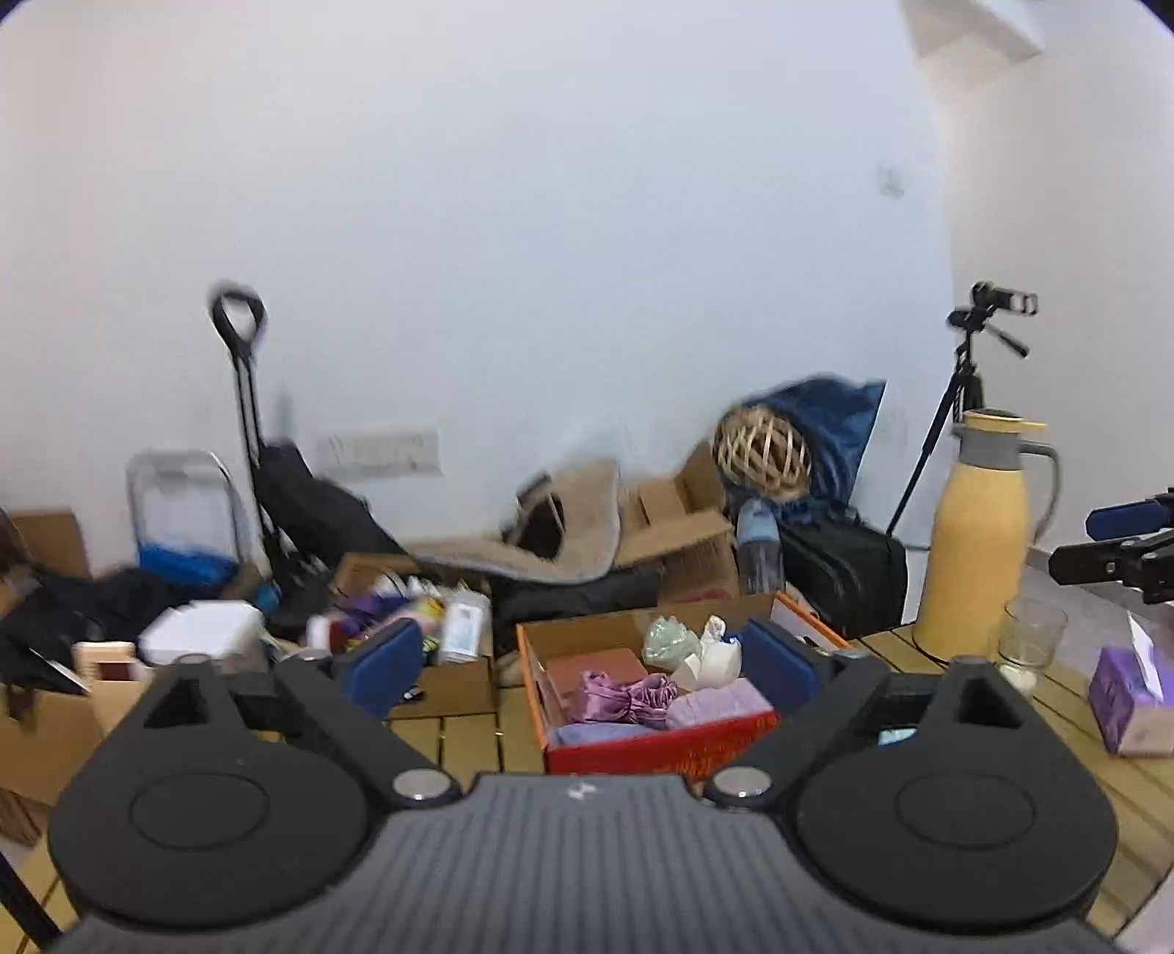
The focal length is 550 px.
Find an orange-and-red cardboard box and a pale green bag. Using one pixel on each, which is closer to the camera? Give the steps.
Orange-and-red cardboard box: at (660, 745), depth ≈ 40.7 cm
Pale green bag: at (667, 641), depth ≈ 59.1 cm
Comparison: 40.7 < 59.1
Closer to the camera: orange-and-red cardboard box
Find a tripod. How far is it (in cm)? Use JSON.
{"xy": [969, 367], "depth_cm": 96.2}
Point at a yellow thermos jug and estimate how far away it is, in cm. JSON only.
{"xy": [984, 536], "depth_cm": 51.7}
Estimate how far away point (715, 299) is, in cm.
112.6
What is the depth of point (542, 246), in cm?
103.8
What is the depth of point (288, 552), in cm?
83.9
